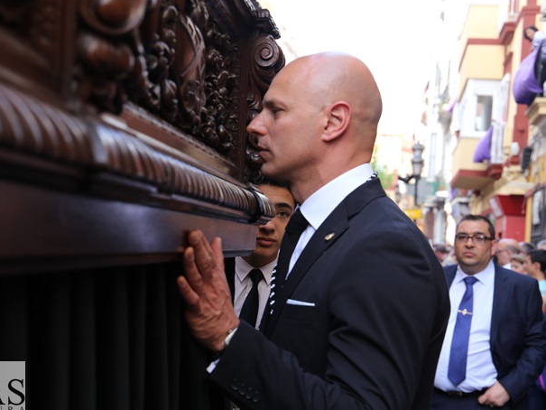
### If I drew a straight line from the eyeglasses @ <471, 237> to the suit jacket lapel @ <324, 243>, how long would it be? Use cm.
Somewhere around 251.7 cm.

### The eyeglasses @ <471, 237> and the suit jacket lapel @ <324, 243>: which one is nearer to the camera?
Looks like the suit jacket lapel.

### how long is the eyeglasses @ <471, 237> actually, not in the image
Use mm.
I make the eyeglasses @ <471, 237> about 150 mm.

